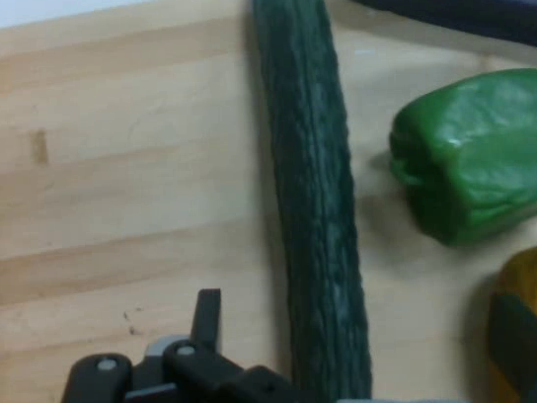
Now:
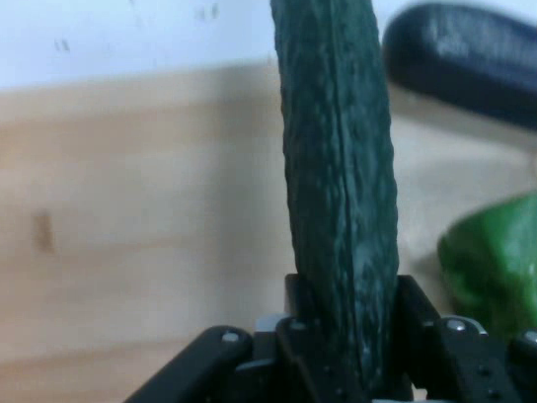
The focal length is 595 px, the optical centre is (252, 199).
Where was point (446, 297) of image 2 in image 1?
[400, 190]
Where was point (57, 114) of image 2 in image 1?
[48, 44]
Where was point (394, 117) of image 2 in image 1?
[354, 30]
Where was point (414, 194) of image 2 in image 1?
[371, 99]
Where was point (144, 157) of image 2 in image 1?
[126, 79]
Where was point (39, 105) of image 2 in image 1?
[32, 37]
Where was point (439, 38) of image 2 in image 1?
out of view
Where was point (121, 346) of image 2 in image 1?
[110, 242]
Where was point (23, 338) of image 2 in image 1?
[25, 238]
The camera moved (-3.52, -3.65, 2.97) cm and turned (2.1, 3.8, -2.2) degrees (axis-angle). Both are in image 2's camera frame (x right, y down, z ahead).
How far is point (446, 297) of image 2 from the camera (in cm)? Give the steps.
Match in image 1: (400, 190)
Lens distortion: small
Without the rotation = (400, 190) rotated by (-2.1, -3.8, 2.2) degrees = (359, 217)
Shift in x = 359 - 446 = -87 px
Pixels from centre = 359 - 252 = 107 px
Depth = (focal length · move right - pixels from centre · move ahead) / shift = (595 · (-3.52) - 107 · 2.97) / (-87) = (-2094.4 - 317.79) / (-87) = -2412.19 / (-87) = 27.7 cm
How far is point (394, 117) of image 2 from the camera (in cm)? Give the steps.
Match in image 1: (354, 30)
Lens distortion: small
Without the rotation = (354, 30) rotated by (-2.1, -3.8, 2.2) degrees = (319, 58)
Shift in x = 319 - 394 = -75 px
Pixels from centre = 319 - 252 = 67 px
Depth = (focal length · move right - pixels from centre · move ahead) / shift = (595 · (-3.52) - 67 · 2.97) / (-75) = (-2094.4 - 198.99) / (-75) = -2293.39 / (-75) = 30.6 cm
